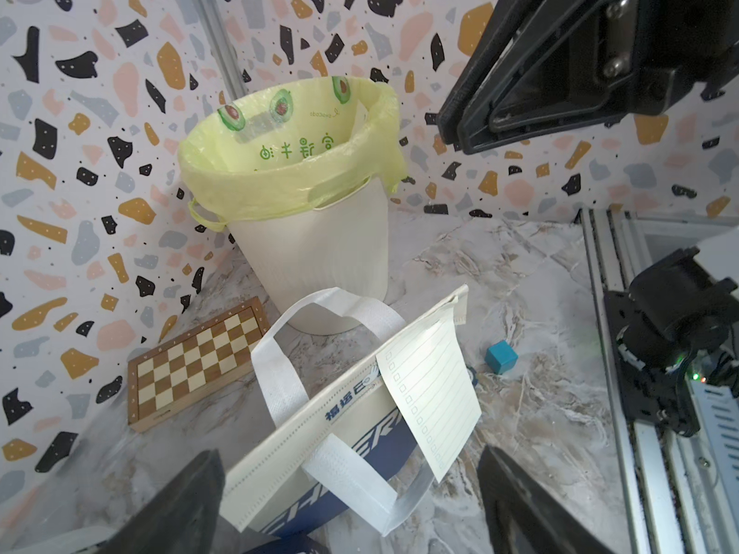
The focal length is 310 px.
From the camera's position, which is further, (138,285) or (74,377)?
(138,285)

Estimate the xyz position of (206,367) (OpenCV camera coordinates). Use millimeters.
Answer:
(-264, 137, 480)

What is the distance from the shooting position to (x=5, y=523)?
0.380 meters

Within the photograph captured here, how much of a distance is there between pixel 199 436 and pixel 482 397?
16.13 inches

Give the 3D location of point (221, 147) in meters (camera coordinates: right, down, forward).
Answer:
(-0.219, -0.177, 0.451)

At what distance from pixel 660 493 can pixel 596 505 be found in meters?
0.071

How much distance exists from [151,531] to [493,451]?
8.6 cm

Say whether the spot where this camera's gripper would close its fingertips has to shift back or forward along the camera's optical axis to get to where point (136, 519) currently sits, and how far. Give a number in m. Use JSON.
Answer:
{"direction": "back", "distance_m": 0.029}

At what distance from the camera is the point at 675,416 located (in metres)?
0.389

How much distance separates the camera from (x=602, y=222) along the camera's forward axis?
63.5 centimetres

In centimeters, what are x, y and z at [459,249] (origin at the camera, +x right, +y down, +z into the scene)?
(17.7, -4.8, 63.8)

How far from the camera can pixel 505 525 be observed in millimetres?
79

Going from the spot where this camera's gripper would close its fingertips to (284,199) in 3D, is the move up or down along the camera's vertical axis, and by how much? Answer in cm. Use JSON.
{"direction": "up", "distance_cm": 12.9}

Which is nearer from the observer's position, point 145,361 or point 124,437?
point 124,437

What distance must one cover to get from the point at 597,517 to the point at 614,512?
0.019m

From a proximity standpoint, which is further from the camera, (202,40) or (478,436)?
(202,40)

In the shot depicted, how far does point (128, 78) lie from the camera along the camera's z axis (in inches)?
19.16

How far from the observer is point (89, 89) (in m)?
0.440

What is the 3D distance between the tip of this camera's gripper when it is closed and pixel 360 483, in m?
0.117

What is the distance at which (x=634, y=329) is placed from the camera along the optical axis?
17.01 inches

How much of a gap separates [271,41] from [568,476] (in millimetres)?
813

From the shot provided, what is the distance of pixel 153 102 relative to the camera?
0.530 m

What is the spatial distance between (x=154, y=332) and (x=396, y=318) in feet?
1.828

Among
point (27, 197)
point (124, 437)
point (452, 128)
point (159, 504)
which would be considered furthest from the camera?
point (124, 437)

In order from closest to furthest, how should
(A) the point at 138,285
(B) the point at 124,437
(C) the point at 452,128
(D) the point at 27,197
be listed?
(C) the point at 452,128 < (D) the point at 27,197 < (B) the point at 124,437 < (A) the point at 138,285

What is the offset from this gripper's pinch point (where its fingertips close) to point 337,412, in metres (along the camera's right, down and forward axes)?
(-0.015, 0.026, 0.097)

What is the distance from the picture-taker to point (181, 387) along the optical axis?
0.458m
